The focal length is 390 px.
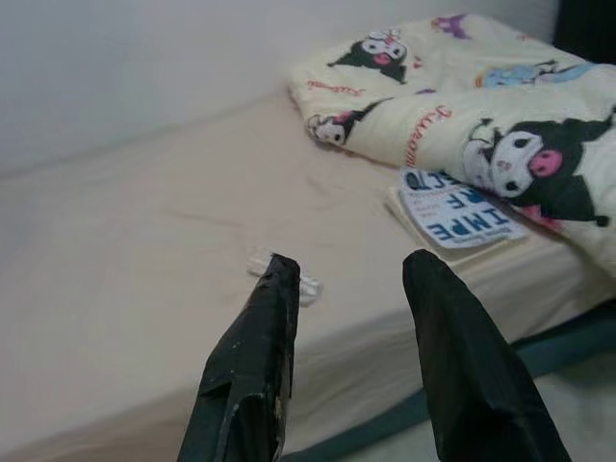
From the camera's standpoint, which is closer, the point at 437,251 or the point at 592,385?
the point at 437,251

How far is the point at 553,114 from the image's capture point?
60.9 cm

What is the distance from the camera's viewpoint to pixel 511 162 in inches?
23.28

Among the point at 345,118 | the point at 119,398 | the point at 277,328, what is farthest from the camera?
the point at 345,118

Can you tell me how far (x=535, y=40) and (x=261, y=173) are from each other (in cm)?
78.0

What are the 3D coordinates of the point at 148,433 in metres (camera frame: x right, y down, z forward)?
(-0.244, 0.309, 0.592)

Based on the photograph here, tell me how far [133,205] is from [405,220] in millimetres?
623

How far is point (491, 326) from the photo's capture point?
0.073 metres

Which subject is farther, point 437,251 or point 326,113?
point 326,113

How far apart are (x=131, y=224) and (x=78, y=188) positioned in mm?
281

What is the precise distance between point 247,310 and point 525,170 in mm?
607

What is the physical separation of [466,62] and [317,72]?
38.4 cm

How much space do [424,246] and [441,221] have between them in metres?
0.048

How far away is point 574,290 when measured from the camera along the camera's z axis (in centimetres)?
61.7

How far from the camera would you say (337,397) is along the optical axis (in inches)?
25.31

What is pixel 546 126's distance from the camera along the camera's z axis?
589 millimetres

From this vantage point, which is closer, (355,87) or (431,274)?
(431,274)

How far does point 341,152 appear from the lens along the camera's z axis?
0.896 metres

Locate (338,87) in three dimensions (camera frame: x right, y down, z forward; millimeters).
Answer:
(72, -365, 1009)

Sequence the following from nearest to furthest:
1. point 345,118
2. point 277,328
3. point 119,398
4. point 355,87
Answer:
1. point 277,328
2. point 119,398
3. point 345,118
4. point 355,87

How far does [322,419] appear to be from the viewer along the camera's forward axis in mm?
667

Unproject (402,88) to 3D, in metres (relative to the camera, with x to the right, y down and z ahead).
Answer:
(0.229, -0.350, 0.971)

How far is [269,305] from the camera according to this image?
7.9 centimetres
